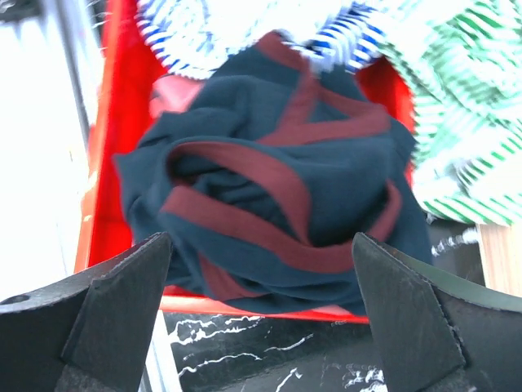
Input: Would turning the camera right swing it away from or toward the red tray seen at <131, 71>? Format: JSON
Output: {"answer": "away from"}
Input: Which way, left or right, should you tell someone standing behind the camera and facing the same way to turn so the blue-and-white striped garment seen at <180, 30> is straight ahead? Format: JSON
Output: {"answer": "left"}
